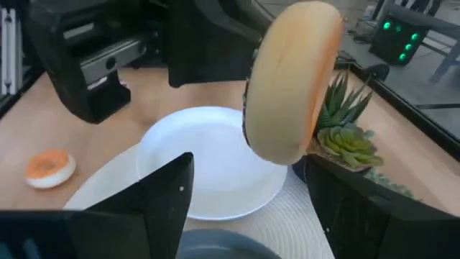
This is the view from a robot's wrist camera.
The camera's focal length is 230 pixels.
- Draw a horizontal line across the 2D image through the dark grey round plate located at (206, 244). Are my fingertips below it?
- No.
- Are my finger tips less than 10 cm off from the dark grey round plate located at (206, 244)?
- no
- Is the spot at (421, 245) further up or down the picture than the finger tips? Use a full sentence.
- In the picture, the spot at (421, 245) appears further down.
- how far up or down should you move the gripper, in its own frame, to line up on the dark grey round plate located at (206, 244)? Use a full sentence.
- The up/down offset of the dark grey round plate located at (206, 244) from the tool axis, in the end effector's frame, is 13.1 cm down.
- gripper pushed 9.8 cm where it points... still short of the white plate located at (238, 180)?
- yes
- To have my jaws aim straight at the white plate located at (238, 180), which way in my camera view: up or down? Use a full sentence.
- As shown by the wrist cam, the gripper reaches the white plate located at (238, 180) in aim by moving down.
